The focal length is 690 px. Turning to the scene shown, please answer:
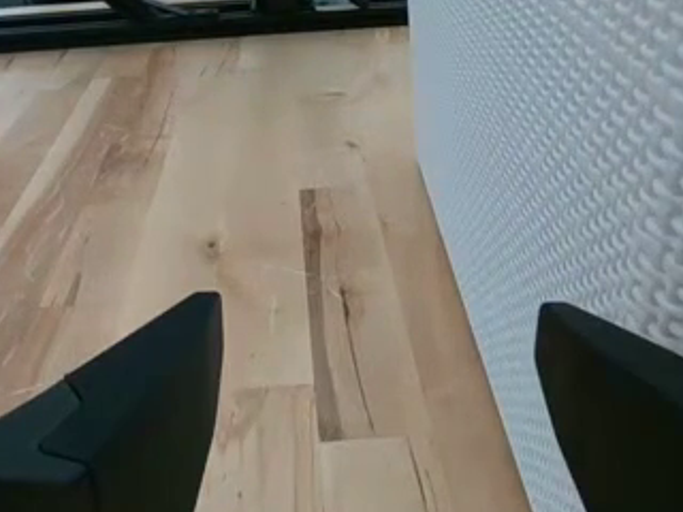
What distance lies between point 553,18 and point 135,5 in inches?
24.87

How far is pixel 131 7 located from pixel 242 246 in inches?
16.75

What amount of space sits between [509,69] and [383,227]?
0.210 meters

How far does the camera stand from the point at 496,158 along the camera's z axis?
0.222 meters

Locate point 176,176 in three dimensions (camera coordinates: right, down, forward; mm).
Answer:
(-110, -53, 454)

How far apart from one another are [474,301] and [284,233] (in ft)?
0.449

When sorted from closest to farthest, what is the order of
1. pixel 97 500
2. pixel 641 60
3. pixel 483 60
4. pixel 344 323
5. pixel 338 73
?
1. pixel 97 500
2. pixel 641 60
3. pixel 483 60
4. pixel 344 323
5. pixel 338 73

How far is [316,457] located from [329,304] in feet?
0.301

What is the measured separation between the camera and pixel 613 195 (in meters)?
0.128

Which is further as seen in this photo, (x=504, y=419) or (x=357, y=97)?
(x=357, y=97)

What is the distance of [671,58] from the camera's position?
0.102 m

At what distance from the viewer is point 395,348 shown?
0.315 m

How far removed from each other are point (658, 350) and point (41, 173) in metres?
0.453

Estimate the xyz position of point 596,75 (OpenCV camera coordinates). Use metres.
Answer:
(0.048, -0.034, 0.129)

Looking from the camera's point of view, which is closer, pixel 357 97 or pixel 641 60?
pixel 641 60

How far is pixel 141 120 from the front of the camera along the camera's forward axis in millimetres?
533

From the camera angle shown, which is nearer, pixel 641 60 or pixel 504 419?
pixel 641 60

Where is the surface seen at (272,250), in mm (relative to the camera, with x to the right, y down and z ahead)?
(-38, -3, 381)

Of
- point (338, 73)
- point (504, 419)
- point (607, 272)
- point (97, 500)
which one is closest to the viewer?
point (97, 500)

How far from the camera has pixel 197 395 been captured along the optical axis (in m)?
0.089

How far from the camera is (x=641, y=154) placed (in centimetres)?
11.5

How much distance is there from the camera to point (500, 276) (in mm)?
238

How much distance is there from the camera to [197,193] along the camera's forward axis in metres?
0.434
